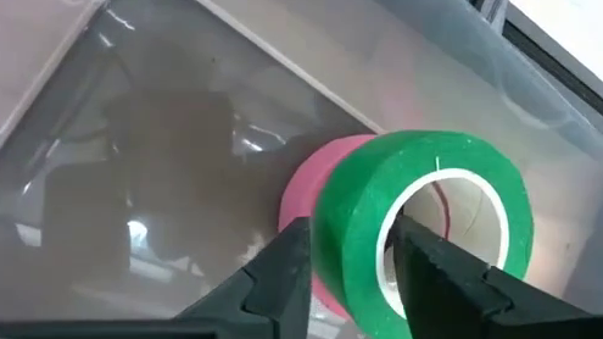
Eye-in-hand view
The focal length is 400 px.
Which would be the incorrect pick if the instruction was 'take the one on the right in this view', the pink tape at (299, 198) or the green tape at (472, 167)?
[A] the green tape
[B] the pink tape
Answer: B
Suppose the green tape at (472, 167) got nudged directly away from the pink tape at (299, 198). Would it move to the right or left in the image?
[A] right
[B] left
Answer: A
